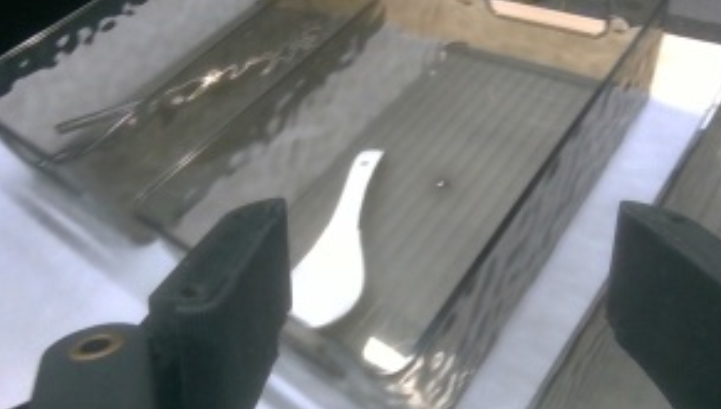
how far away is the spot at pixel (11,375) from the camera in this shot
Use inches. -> 11.9 in from the camera.
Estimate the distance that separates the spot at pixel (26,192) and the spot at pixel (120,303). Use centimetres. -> It's about 15.2 cm.
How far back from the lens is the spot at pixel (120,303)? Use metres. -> Roughly 0.316 m from the viewpoint.
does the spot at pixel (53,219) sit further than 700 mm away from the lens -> no
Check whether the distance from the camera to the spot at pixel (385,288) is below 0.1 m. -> no
